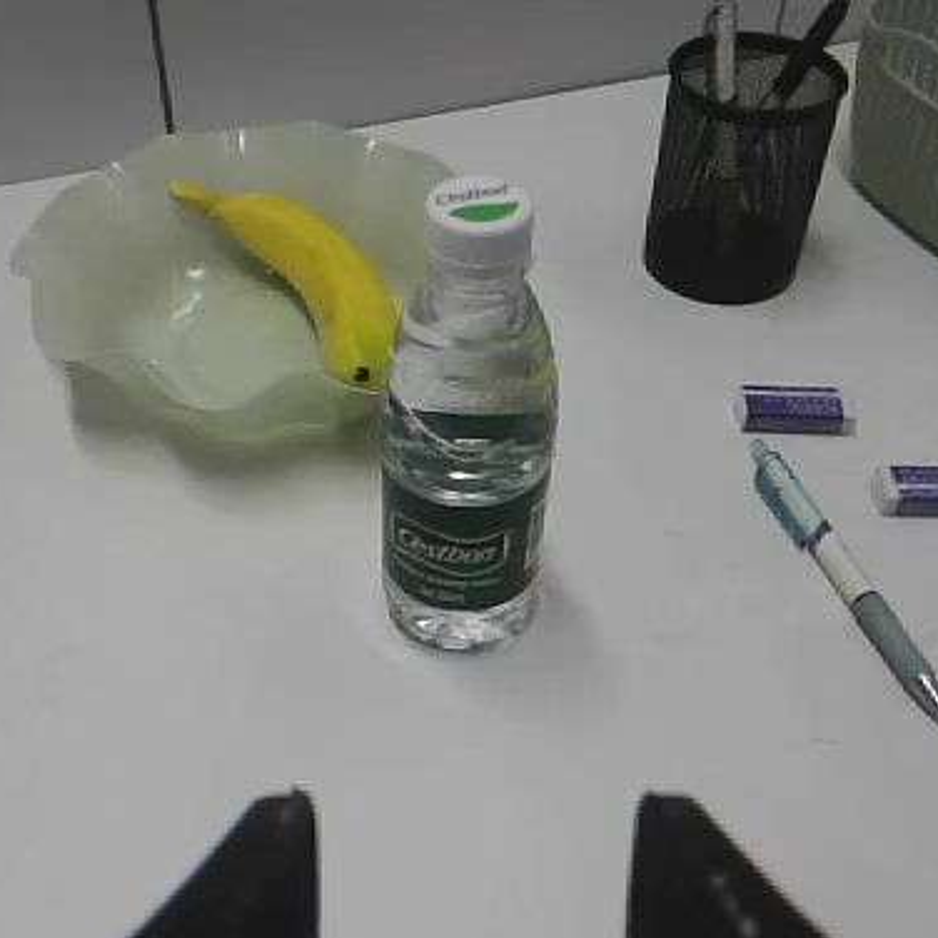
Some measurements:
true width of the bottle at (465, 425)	2.2in
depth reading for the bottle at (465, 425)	14.8in
